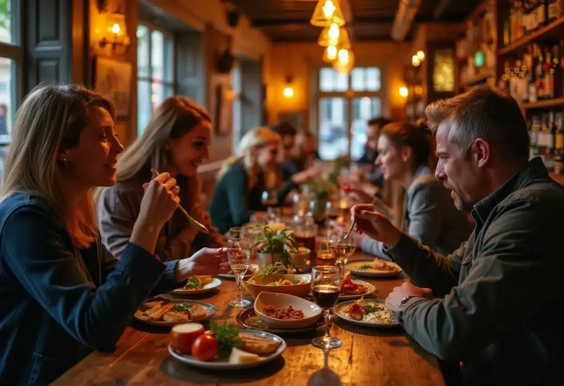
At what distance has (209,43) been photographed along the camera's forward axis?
789 centimetres

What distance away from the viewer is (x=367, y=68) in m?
12.8

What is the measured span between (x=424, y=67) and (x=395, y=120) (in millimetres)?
2375

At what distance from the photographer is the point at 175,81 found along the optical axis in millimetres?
7762

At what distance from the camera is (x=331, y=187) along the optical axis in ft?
16.7

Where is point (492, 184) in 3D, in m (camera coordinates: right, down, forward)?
(0.57, -0.02, 1.62)

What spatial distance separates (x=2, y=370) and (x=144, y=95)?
5.34 m

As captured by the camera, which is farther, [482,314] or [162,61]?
[162,61]

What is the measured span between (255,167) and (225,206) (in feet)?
1.74

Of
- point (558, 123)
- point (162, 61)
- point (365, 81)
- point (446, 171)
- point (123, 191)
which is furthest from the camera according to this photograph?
point (365, 81)

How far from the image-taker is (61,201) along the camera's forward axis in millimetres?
1667

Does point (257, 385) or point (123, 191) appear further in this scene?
point (123, 191)

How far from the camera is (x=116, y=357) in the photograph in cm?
152

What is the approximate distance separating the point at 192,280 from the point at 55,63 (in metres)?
2.70

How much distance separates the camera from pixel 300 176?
5820 millimetres

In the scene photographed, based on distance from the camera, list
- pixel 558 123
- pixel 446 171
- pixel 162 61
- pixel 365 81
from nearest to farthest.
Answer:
pixel 446 171 < pixel 558 123 < pixel 162 61 < pixel 365 81

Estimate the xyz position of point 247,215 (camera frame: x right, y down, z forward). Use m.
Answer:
(-0.26, 0.17, 4.59)

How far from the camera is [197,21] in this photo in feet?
24.3

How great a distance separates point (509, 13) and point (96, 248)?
4.61 metres

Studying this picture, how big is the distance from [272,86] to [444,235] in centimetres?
1004

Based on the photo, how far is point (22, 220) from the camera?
1525 mm

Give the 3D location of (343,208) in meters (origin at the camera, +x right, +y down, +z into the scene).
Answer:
(0.44, 0.11, 4.27)

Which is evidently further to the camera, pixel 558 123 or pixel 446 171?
pixel 558 123
